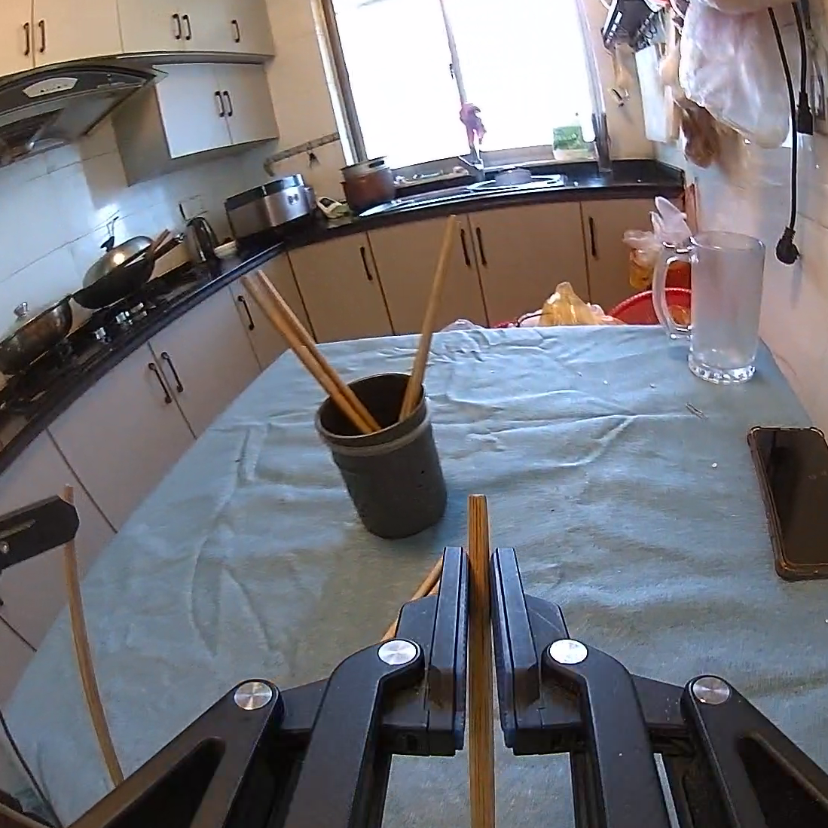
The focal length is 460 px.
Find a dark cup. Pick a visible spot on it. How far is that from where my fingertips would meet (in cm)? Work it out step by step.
Where the fingertips would meet: at (474, 567), depth ≈ 12.9 cm
Dark cup: at (389, 468), depth ≈ 31.0 cm
Forward = object depth − fingertip depth = 31.0 − 12.9 = 18.1 cm
Right of the fingertips ≈ -5.6 cm
Down from the fingertips ≈ -1.7 cm
Straight-line distance = √(forward² + right² + down²) = √(18.1² + (-5.6)² + (-1.7)²) = 19.0 cm
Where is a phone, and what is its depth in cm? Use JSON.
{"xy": [816, 533], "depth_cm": 26.2}
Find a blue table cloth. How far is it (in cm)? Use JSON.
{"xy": [627, 506], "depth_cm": 33.6}
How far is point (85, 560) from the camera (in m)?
0.791
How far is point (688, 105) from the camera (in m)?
0.682
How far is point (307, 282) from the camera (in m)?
1.647
